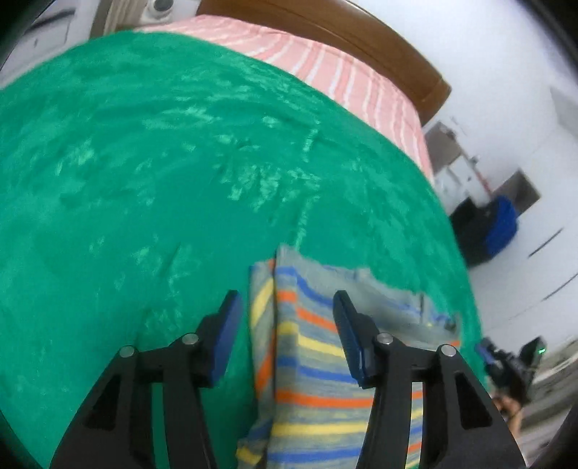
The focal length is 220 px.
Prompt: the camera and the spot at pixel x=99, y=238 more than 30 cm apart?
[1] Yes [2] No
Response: 2

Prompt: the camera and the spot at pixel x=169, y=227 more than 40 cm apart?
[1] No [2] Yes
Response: 1

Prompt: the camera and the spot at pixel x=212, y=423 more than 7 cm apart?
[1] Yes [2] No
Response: 1

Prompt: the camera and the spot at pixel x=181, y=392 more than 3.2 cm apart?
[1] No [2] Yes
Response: 2

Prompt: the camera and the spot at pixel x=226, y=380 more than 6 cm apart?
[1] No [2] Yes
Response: 2

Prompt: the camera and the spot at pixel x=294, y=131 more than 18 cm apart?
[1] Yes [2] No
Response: 1

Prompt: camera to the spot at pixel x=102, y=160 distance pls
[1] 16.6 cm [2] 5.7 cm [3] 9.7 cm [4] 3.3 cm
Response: 1

